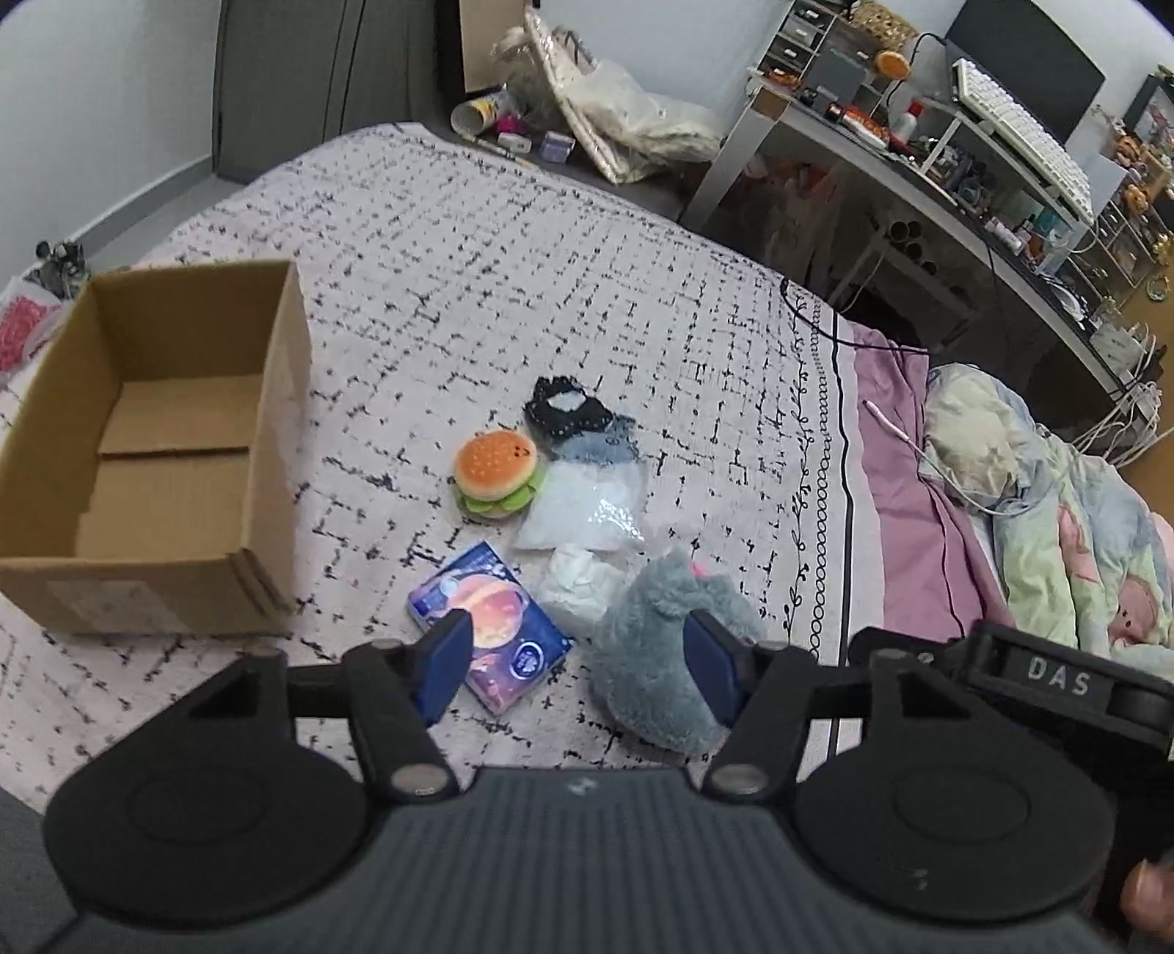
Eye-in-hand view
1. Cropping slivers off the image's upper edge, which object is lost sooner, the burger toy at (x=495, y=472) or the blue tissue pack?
the burger toy
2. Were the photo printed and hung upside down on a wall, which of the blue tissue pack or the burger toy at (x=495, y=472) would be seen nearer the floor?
the burger toy
